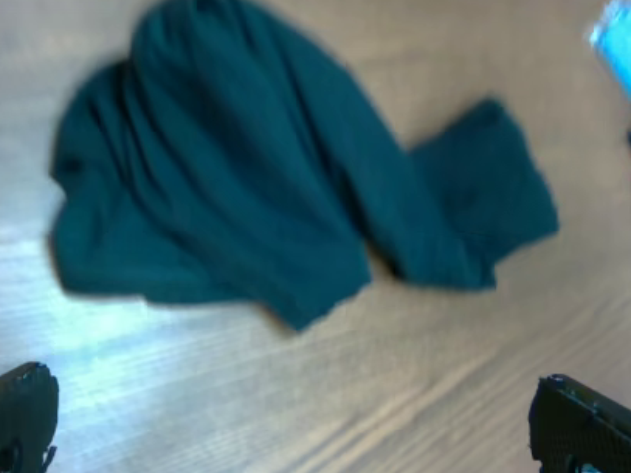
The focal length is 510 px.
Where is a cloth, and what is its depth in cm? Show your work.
Pixel: (231, 168)
Edges: (284, 319), (328, 58)
Span in pixels = √((328 - 284)² + (319 - 58)²) = 265 px
Actual span ≈ 17.3 cm
Distance = focal length × actual span / span in pixels = 510 × 17.3 / 265 = 33.3 cm
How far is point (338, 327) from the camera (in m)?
0.357
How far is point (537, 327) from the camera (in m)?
0.453
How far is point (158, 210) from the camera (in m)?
0.297
